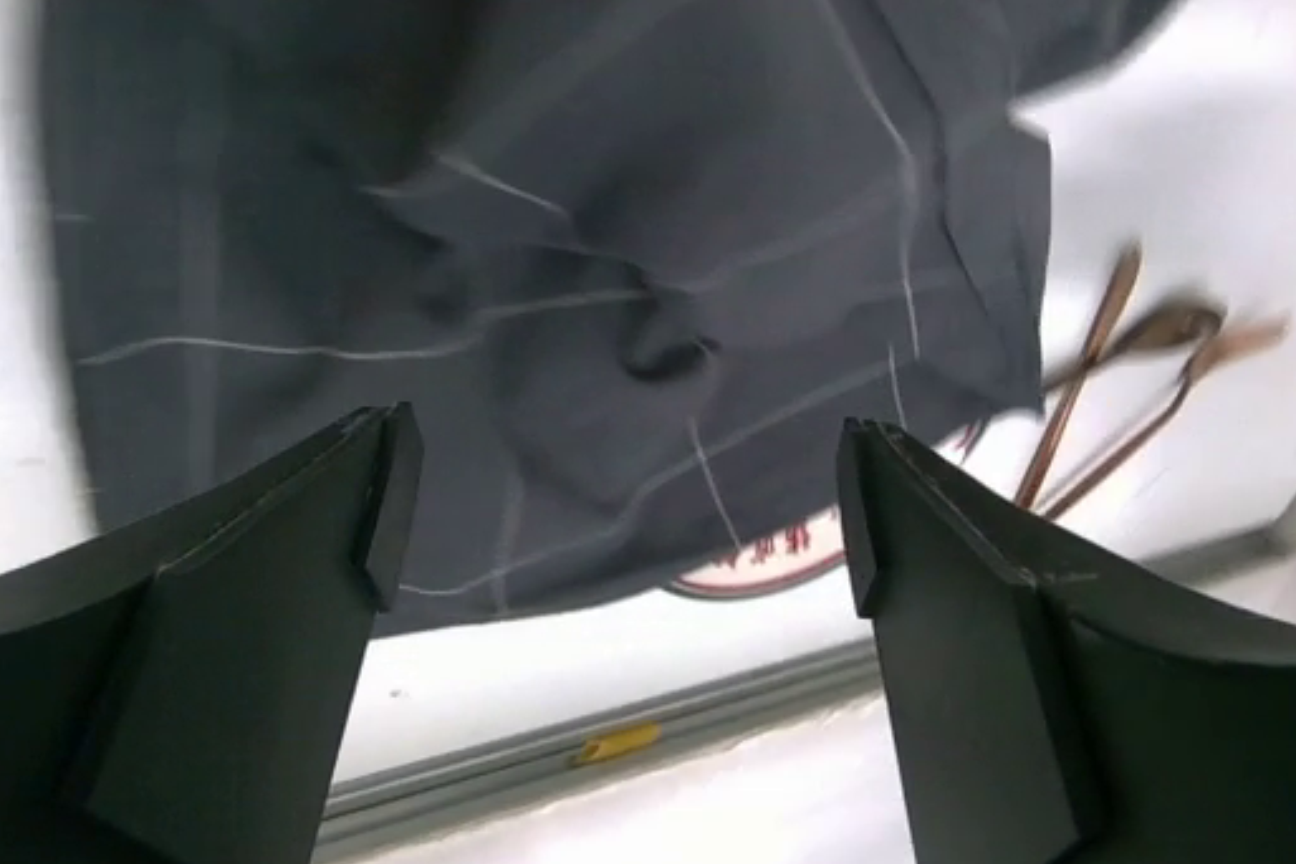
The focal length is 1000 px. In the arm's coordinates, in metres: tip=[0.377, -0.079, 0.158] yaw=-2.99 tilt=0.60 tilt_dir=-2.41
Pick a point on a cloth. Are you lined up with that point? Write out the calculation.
Cloth: pixel (536, 77)
Where the gripper would land if lowered straight down: (414, 184)
Gap right in the image ≈ 0.027 m
Gap up in the image ≈ 0.024 m
Image right, in the arm's axes = (cos(yaw), sin(yaw)) = (cos(-2.99), sin(-2.99)) = (-0.989, -0.151)
Image up, in the arm's axes = (-sin(yaw), cos(yaw)) = (0.151, -0.989)
Move = gap right * image right + gap up * image up = 0.027 * (-0.989, -0.151) + 0.024 * (0.151, -0.989) = (-0.023, -0.028) m
Target = tip + move = (0.377, -0.079) + (-0.023, -0.028) = (0.354, -0.107) m
Length of the move = sqrt((-0.023)^2 + (-0.028)^2) = 0.036 m
Lined up (within 0.02 m)? 0.036 >= 0.02, so no
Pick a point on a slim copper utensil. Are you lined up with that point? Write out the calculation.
Slim copper utensil: pixel (1125, 276)
Where the gripper would land if lowered straight down: (414, 184)
Gap right in the image ≈ 0.339 m
Gap up in the image ≈ -0.138 m
Image right, in the arm's axes = (cos(yaw), sin(yaw)) = (cos(-2.99), sin(-2.99)) = (-0.989, -0.151)
Image up, in the arm's axes = (-sin(yaw), cos(yaw)) = (0.151, -0.989)
Move = gap right * image right + gap up * image up = 0.339 * (-0.989, -0.151) + (-0.138) * (0.151, -0.989) = (-0.356, 0.085) m
Target = tip + move = (0.377, -0.079) + (-0.356, 0.085) = (0.021, 0.006) m
Length of the move = sqrt((-0.356)^2 + 0.085^2) = 0.366 m
Lined up (within 0.02 m)? 0.366 >= 0.02, so no
